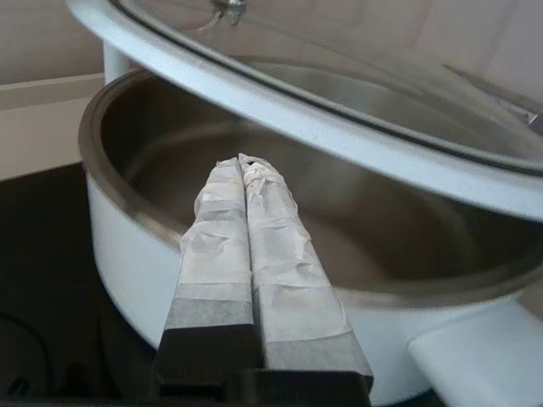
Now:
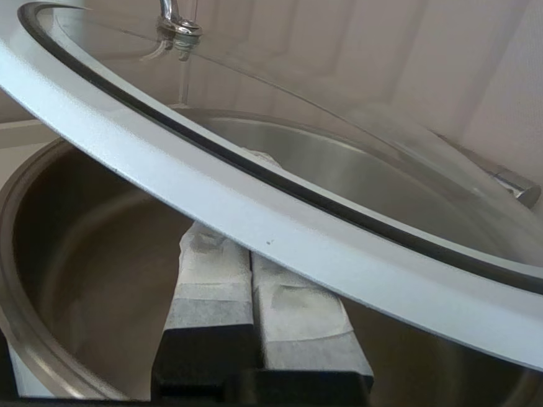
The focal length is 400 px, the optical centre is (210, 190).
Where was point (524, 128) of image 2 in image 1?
[542, 60]
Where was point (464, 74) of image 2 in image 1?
[485, 14]
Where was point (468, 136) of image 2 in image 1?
[488, 73]
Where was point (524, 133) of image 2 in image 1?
[542, 65]
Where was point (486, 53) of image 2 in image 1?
out of view
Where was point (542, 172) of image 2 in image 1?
out of view
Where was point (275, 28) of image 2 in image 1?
out of view
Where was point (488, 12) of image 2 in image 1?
out of view
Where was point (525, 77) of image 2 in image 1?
out of view
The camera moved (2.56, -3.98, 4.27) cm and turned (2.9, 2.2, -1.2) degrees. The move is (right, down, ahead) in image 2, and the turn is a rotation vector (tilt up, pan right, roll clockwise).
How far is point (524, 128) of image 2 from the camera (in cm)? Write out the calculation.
Match in image 1: (542, 60)
Lens distortion: small
Corrected for the turn = (542, 60) rotated by (-2.9, -2.2, 1.2) degrees = (515, 92)
Parallax in y = 92 - 128 = -36 px
Pixels from centre = 92 - 190 = -98 px
Depth = (focal length × move down - pixels from centre × move ahead) / parallax = (400 × (-3.98) - (-98) × 4.27) / (-36) = (-1592 - (-418.46)) / (-36) = -1173.54 / (-36) = 32.6 cm
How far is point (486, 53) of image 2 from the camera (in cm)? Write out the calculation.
Match in image 1: out of view, so can't triangulate
Depth ≈ 33.3 cm
